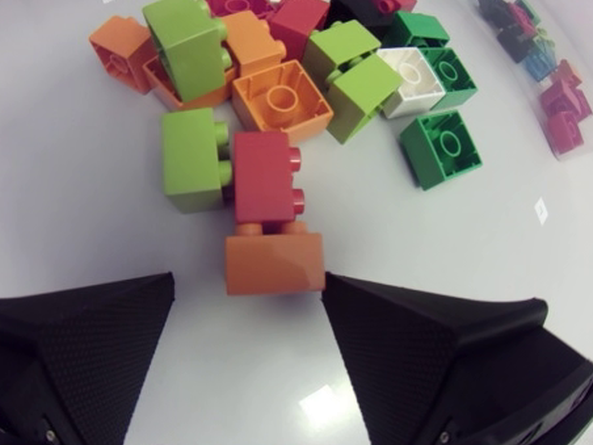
What's the as-the-crow-flies distance from the orange brick at (276, 260) to the light green brick at (192, 159) (cm)?
~4 centimetres
Using depth, how far is pixel (227, 355) from the red brick at (264, 177) (cm)?
~7 centimetres
In this picture, how far from the camera is the light green brick at (192, 159) (cm)?
~9 centimetres
